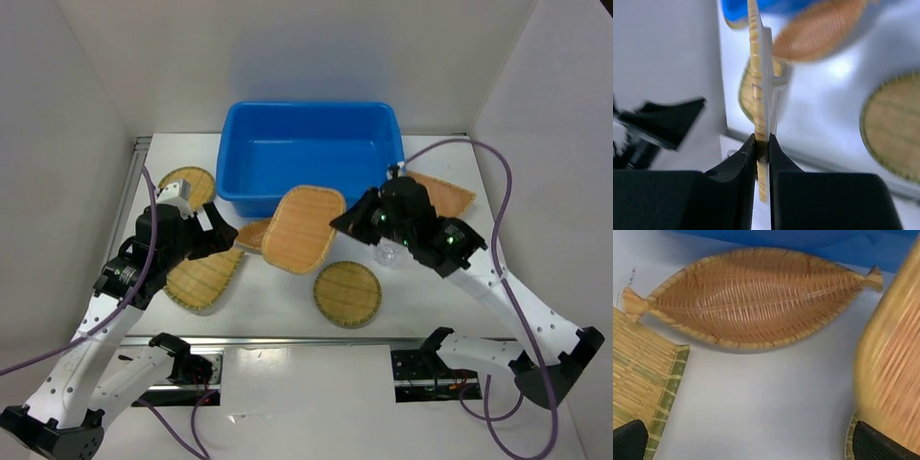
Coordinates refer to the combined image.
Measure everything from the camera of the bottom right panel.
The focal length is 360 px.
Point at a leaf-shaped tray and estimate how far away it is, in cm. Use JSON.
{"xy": [753, 297], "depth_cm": 39.7}
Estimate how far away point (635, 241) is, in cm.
35.5
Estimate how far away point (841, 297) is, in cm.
41.6
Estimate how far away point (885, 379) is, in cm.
22.6
